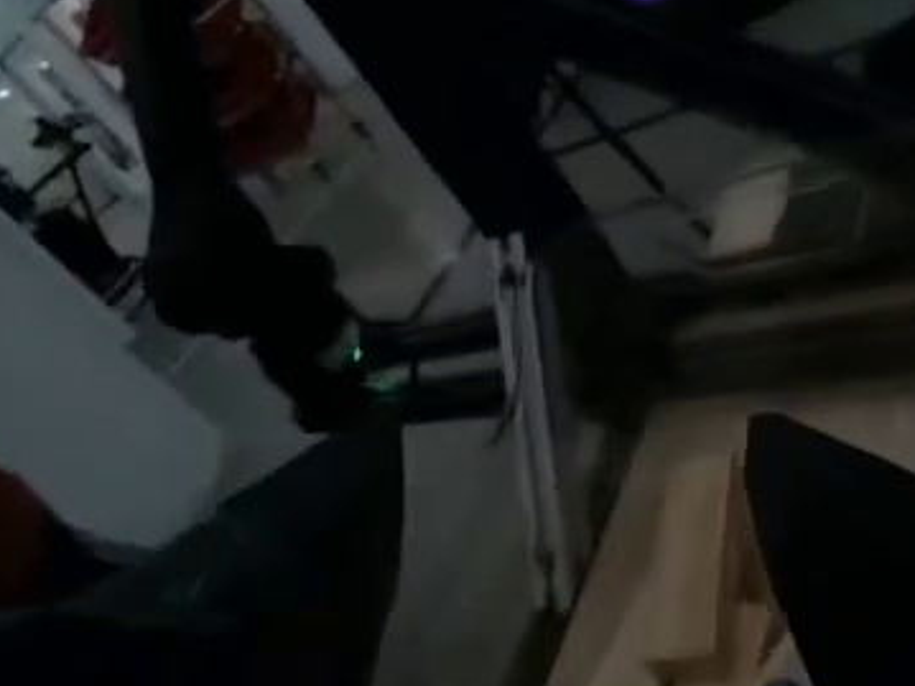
> How far should you strafe to line up with the small pale wooden block at pixel (697, 541)? Answer in a sentence.
Seen from the wrist camera, the small pale wooden block at pixel (697, 541) is offset from the fingertips by 5 centimetres right.
> camera to the small pale wooden block at pixel (697, 541) distance pls
Answer in a sentence.
The small pale wooden block at pixel (697, 541) has a depth from the camera of 28 centimetres.
> Up or down in my own frame, to aim at the small pale wooden block at pixel (697, 541)? Answer in a sentence.
As shown by the wrist cam, the gripper reaches the small pale wooden block at pixel (697, 541) in aim by moving down.
